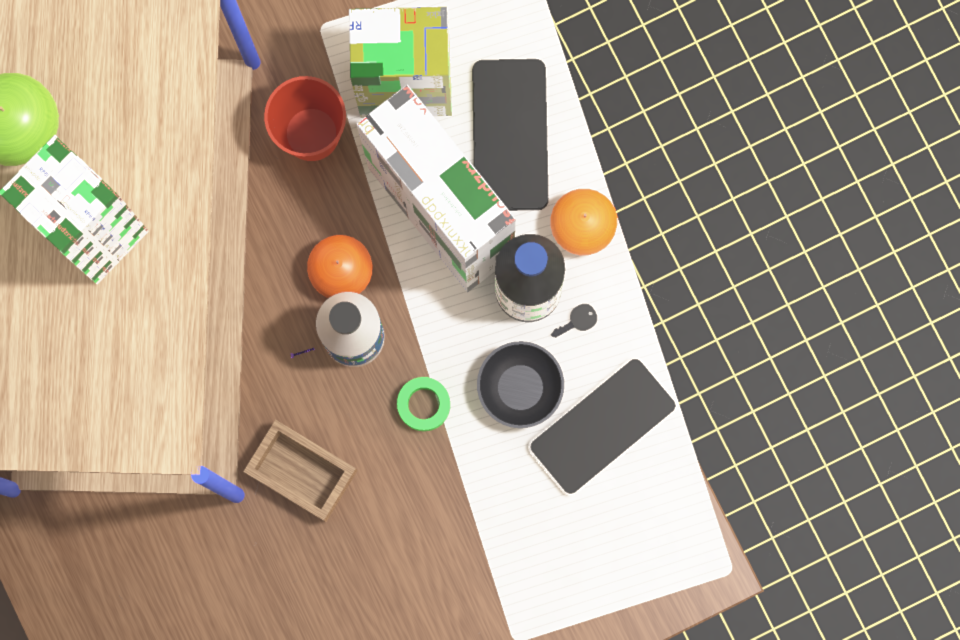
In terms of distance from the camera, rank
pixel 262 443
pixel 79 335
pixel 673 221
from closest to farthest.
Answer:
pixel 79 335, pixel 262 443, pixel 673 221

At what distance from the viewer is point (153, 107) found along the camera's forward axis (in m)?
2.199

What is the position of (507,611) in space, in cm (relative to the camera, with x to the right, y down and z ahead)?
(2.7, 28.8, 244.5)

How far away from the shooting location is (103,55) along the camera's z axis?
7.235ft

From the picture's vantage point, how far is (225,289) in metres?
2.478

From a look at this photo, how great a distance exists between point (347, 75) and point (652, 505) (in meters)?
0.533

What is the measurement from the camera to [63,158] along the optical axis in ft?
6.572

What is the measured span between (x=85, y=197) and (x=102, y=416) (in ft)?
0.810

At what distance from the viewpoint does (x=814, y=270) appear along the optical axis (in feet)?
10.160

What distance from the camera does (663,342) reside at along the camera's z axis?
10.126ft

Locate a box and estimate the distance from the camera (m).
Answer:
(74,209), 1.998 m

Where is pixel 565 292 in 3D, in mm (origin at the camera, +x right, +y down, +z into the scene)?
(86, -28, 2486)

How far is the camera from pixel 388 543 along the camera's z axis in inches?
96.65

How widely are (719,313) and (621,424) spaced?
0.660 m

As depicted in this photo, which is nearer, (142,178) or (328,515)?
(142,178)

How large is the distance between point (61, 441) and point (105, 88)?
316 millimetres

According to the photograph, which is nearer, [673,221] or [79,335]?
[79,335]

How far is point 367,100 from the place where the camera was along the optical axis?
7.966 ft
